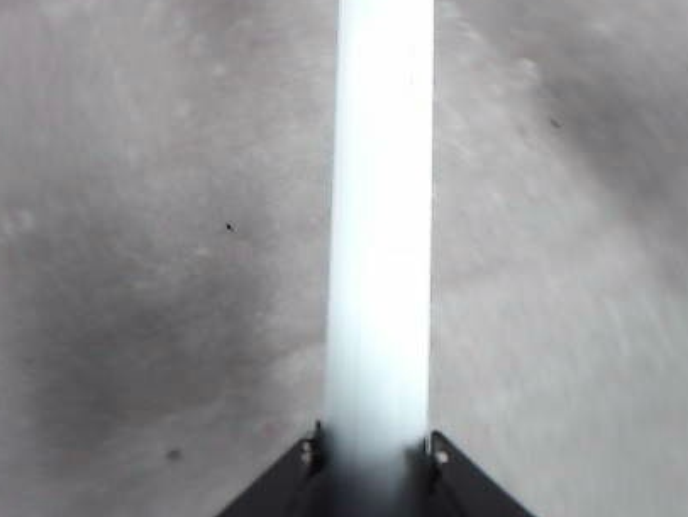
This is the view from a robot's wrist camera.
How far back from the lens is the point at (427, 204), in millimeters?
122 mm

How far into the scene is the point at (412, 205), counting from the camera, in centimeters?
11.9 cm

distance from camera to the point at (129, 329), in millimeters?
364 mm

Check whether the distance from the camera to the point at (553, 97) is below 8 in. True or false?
false

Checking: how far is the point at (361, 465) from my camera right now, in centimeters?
11.4 cm

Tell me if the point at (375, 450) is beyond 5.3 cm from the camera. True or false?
true

